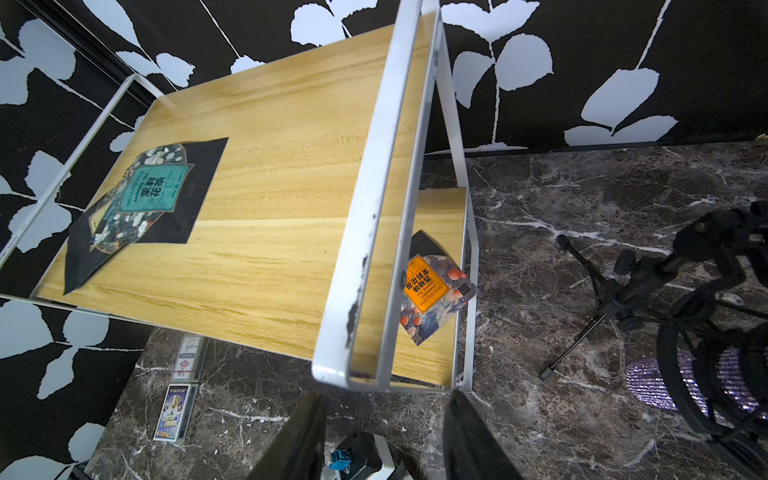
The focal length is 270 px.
how far ahead of the gripper tips is the small black tripod at (652, 271) along its axis
a: 92 millimeters
b: 130 millimeters
b

Relative to the hand, does the small black tripod at (652, 271) fall on the left or right?
a: right
b: left
a

